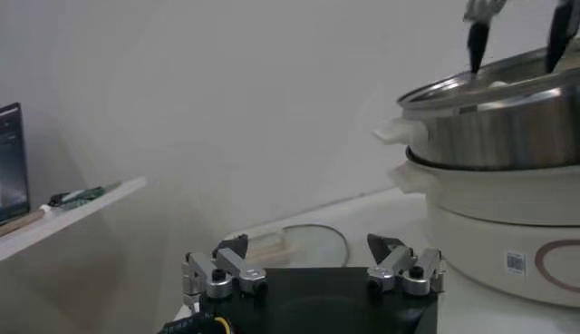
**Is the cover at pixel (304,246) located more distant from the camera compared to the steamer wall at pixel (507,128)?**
yes

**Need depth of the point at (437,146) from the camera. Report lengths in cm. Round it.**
~31 centimetres

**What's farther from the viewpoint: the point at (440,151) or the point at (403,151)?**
the point at (403,151)

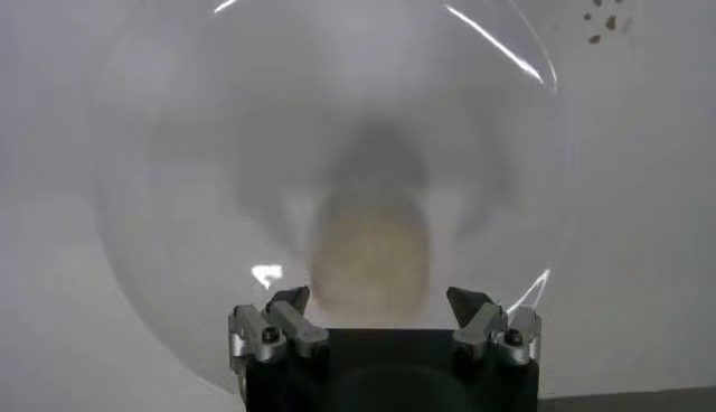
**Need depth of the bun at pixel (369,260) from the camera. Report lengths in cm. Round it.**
~26 centimetres

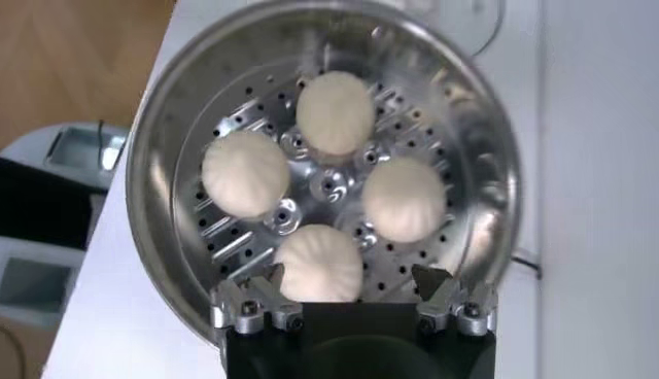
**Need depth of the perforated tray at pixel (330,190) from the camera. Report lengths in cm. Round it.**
~32 centimetres

